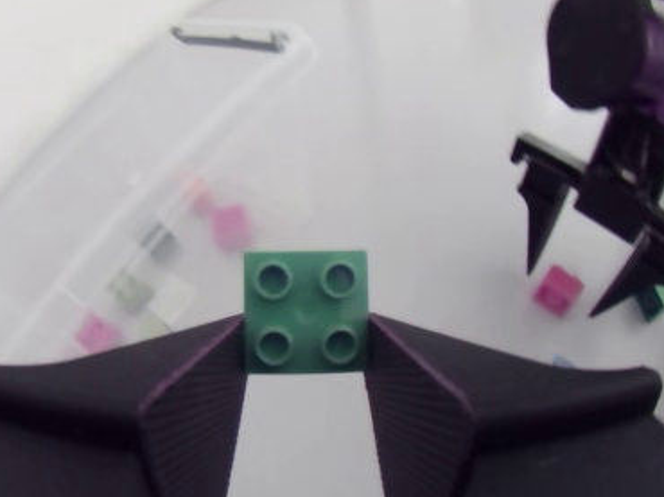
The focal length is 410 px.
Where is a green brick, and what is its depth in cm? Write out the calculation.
Location: (307, 307)
Edges: (244, 313), (368, 311)
Size in the image = √((368 - 244)² + (313 - 311)²) = 124 px
Actual size ≈ 2.9 cm
Distance = focal length · actual size / size in the image = 410 · 2.9 / 124 = 9.6 cm
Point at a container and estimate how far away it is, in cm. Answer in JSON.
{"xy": [65, 217], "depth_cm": 30.7}
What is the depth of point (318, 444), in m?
0.252
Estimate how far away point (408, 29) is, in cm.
56.3
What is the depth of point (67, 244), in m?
0.313
